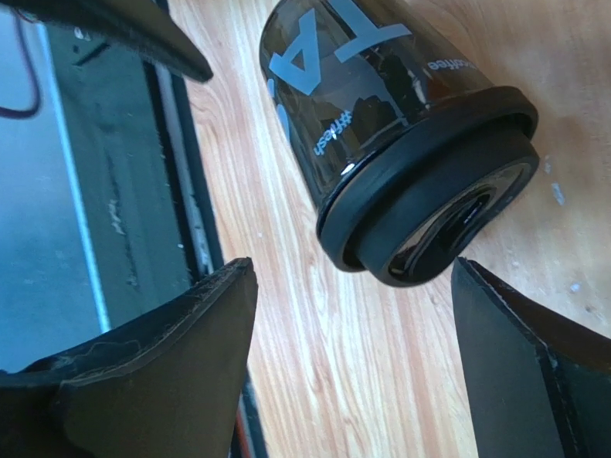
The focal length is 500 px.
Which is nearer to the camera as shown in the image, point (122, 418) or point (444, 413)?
point (122, 418)

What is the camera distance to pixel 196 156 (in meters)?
0.34

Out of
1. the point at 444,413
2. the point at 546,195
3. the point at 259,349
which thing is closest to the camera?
the point at 546,195

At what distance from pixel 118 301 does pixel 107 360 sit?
0.35m

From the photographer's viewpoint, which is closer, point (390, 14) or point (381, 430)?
point (390, 14)

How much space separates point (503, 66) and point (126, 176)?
28.8cm

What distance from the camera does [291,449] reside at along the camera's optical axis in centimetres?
31.5

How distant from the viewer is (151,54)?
14.1 centimetres

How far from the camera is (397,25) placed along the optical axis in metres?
0.17

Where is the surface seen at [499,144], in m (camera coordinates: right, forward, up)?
(0.058, 0.143, 0.025)

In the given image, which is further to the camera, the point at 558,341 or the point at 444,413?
the point at 444,413

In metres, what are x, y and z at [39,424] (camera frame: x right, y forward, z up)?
(-0.027, 0.054, -0.020)

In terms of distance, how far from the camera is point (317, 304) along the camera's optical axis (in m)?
0.28

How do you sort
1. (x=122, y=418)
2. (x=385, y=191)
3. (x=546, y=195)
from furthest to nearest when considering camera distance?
(x=546, y=195), (x=385, y=191), (x=122, y=418)

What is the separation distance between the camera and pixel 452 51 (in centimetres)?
16.3

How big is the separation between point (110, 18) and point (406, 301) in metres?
0.18

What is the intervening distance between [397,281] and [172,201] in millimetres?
226

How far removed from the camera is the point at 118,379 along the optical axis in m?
0.07

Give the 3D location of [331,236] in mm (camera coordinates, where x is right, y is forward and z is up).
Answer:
(9, 160, -2)

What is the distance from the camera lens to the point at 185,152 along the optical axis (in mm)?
348

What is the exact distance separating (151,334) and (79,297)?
0.40 metres

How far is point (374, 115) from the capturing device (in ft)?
0.49

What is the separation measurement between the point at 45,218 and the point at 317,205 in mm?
395
